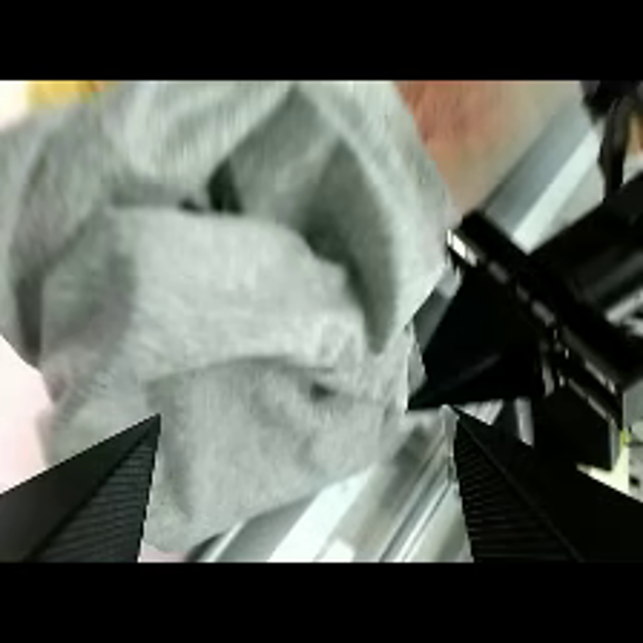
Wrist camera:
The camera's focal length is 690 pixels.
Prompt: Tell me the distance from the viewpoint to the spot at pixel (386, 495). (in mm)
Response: It's 501 mm away.

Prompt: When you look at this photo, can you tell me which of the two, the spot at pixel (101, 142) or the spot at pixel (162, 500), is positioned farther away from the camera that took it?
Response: That's the spot at pixel (162, 500).

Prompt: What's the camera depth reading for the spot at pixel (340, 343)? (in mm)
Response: It's about 262 mm away.

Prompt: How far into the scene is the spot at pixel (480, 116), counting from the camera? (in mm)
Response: I'd say 530 mm.

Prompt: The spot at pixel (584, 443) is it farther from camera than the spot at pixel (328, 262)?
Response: Yep

